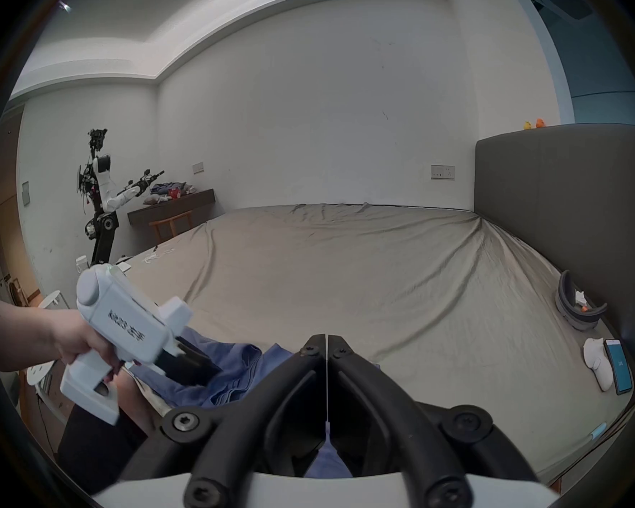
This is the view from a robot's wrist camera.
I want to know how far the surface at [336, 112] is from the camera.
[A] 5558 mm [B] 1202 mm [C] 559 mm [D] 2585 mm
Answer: [B] 1202 mm
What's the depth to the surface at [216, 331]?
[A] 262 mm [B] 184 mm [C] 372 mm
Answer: [C] 372 mm
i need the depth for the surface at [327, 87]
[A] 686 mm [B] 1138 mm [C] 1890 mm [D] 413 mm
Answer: [B] 1138 mm
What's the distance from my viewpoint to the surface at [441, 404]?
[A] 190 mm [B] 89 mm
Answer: [A] 190 mm
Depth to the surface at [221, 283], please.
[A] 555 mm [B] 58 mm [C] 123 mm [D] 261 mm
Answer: [A] 555 mm
